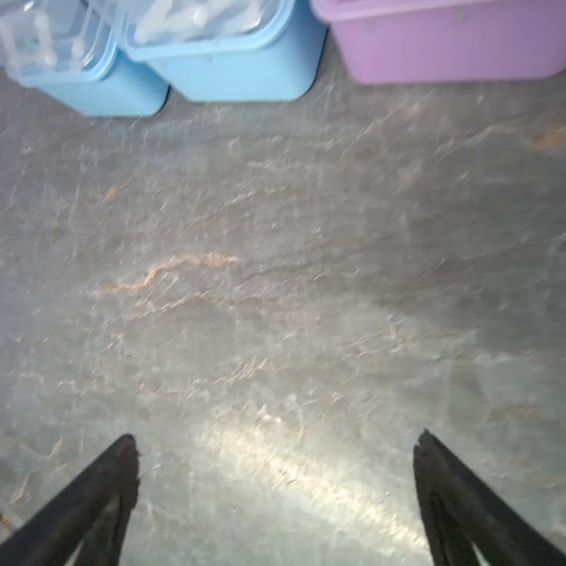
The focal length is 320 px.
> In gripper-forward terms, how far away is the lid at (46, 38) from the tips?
around 0.26 metres
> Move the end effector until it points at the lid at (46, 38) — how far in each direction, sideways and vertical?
left: 0.19 metres, up: 0.14 metres
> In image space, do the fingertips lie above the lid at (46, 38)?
no
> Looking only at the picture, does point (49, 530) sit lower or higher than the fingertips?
lower
